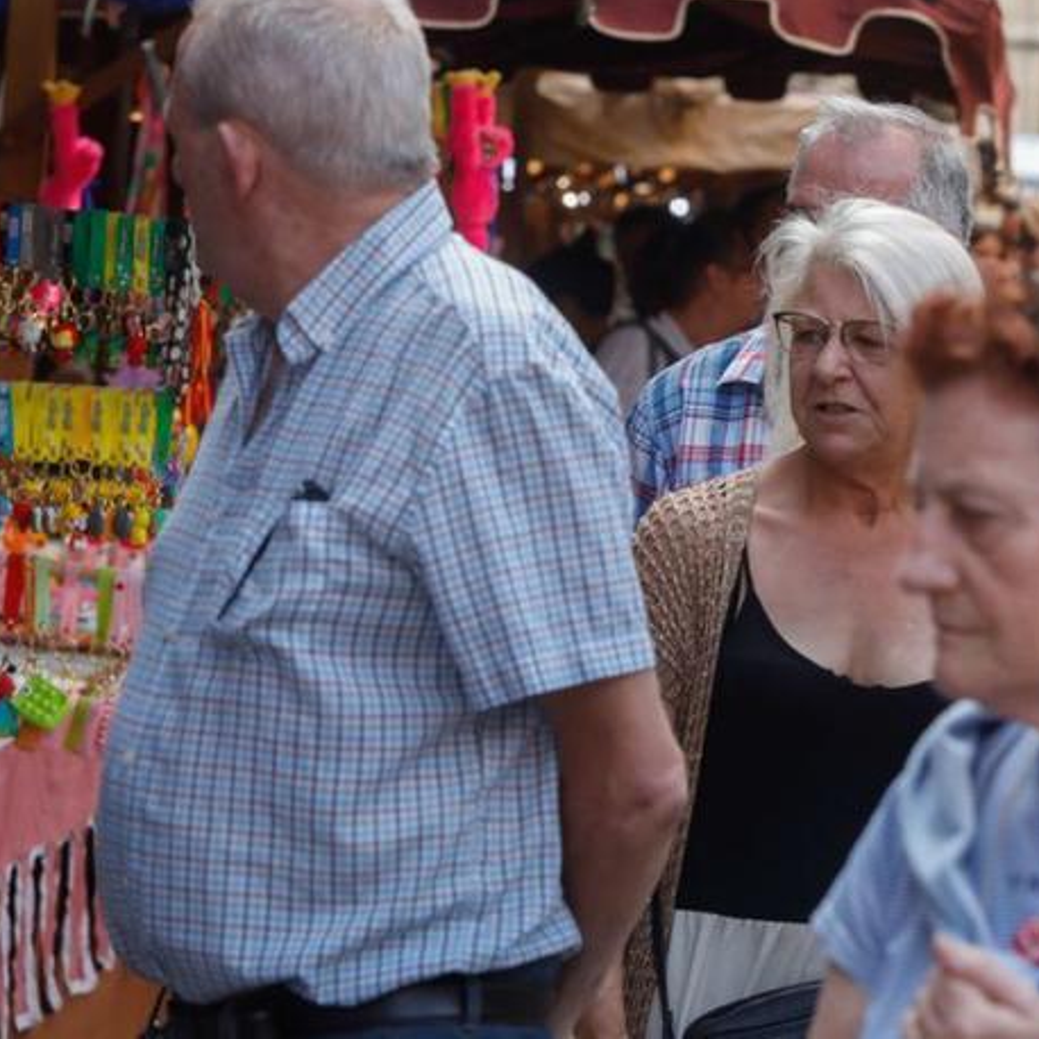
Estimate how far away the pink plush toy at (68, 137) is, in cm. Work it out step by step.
Edge pixels: (75, 84), (68, 212)
Physical size ≈ 27.6 cm
Size in the image = √((75 − 68)² + (212 − 84)²) = 128 px
Focal length ≈ 3250 px
Depth = focal length × physical size ÷ size in the image = 3250 × 27.6 ÷ 128 = 700.8 cm
